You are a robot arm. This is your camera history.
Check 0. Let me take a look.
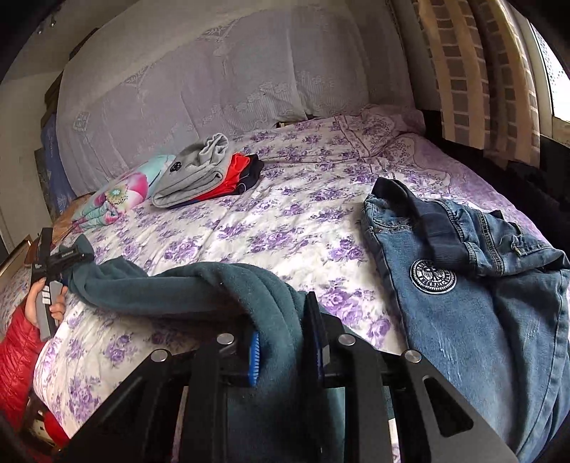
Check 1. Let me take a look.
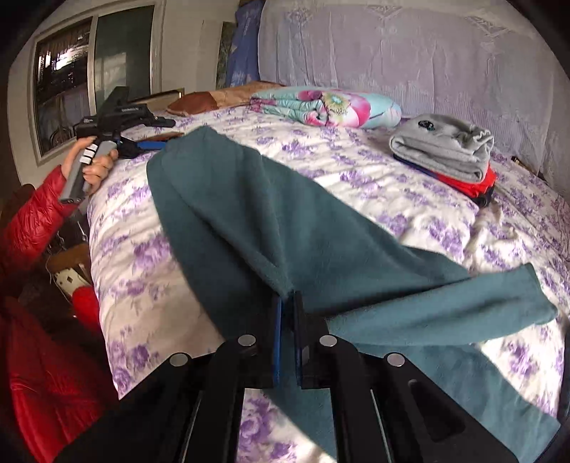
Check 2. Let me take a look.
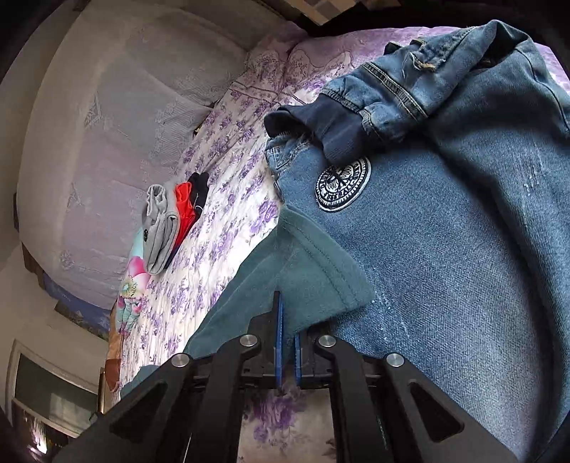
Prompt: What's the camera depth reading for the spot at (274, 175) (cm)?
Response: 22.9

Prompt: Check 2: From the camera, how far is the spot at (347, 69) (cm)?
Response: 27.4

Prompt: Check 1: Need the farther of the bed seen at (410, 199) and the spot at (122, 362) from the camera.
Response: bed seen at (410, 199)

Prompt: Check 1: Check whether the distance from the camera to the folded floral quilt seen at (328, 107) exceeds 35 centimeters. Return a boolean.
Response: True

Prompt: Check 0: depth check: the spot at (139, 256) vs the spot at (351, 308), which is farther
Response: spot at (139, 256)

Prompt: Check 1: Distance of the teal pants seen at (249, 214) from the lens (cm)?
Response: 20.1

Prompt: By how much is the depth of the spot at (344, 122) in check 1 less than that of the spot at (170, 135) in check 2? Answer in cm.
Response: 12.6

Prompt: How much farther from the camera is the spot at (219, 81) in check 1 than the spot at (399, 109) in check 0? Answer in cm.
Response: 88.3

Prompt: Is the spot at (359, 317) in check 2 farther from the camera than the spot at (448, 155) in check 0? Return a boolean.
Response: False

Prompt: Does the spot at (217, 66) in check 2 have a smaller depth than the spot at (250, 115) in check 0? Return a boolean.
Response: True

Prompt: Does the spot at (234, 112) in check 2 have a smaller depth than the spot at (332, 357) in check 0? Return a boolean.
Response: False

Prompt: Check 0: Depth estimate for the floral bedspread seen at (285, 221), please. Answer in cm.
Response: 35.6

